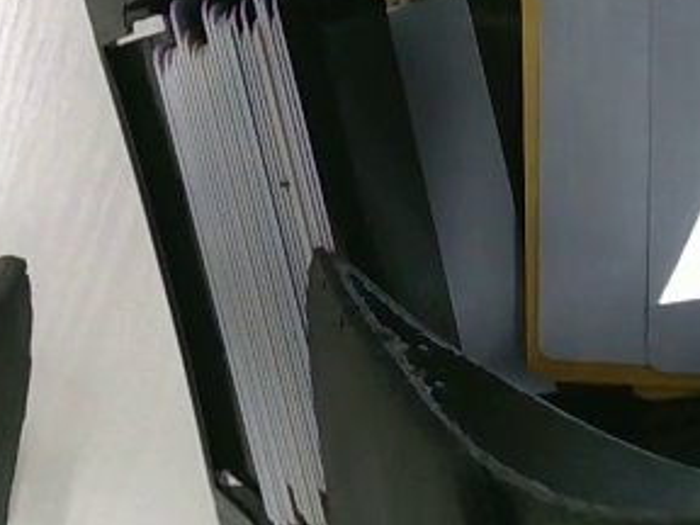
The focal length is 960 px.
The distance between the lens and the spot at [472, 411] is 93 millimeters.
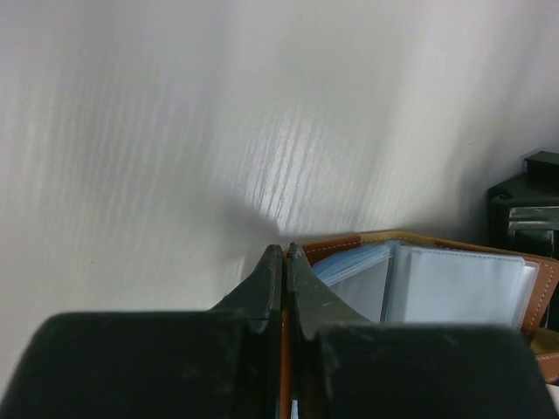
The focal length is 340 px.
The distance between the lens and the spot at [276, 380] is 62 millimeters.
